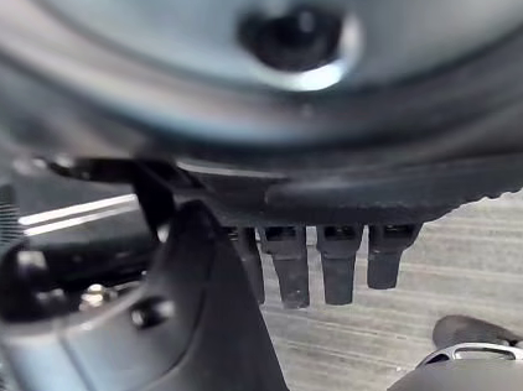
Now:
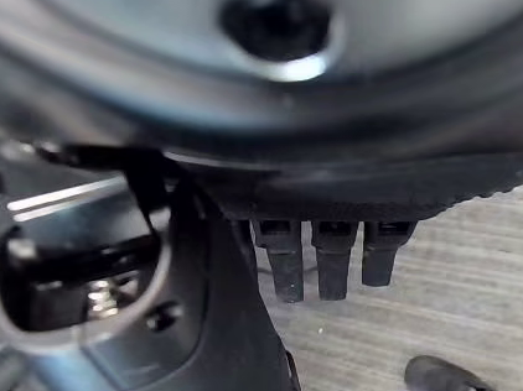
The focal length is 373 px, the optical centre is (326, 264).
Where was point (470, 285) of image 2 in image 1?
[494, 238]
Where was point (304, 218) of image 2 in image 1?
on the gripper
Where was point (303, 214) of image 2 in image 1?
on the gripper
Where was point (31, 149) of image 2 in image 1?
moved
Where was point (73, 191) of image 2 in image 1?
moved
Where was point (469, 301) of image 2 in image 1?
[494, 254]
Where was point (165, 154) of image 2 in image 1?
on the gripper
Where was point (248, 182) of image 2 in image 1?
on the gripper
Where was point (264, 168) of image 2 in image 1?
on the gripper
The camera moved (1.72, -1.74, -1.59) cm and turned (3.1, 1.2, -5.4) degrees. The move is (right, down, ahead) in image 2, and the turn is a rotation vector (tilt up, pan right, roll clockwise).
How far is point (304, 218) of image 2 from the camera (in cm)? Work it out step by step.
Match in image 1: it moves with the camera, so can't triangulate
Depth ≈ 8.7 cm
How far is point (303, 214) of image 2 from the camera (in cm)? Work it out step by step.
Match in image 1: it moves with the camera, so can't triangulate
Depth ≈ 8.5 cm
